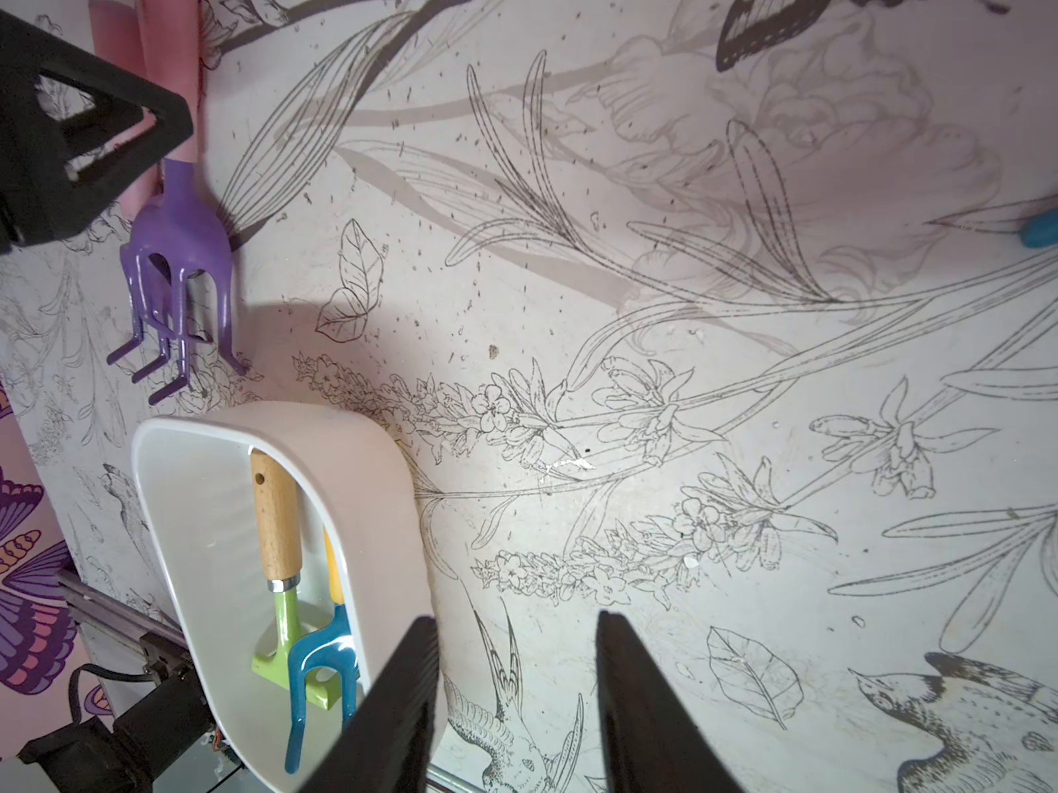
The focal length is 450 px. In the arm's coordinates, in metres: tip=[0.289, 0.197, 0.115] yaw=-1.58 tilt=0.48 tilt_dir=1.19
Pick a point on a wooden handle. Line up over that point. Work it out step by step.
Wooden handle: at (275, 486)
Spot straight below the gripper: (633, 446)
Offset right in the picture ≈ -0.208 m
Offset up in the picture ≈ -0.057 m
Picture right, in the arm's axes = (cos(yaw), sin(yaw)) = (cos(-1.58), sin(-1.58)) = (-0.009, -1.000)
Picture up, in the arm's axes = (-sin(yaw), cos(yaw)) = (1.000, -0.009)
Move = offset right · picture right + offset up · picture up = -0.208 · (-0.009, -1.000) + (-0.057) · (1.000, -0.009) = (-0.055, 0.209) m
Goal = tip + move = (0.289, 0.197) + (-0.055, 0.209) = (0.234, 0.406) m
Distance to move = √((-0.055)² + 0.209²) = 0.216 m
Lined up already (within 0.02 m)? 0.216 ≥ 0.02, so no
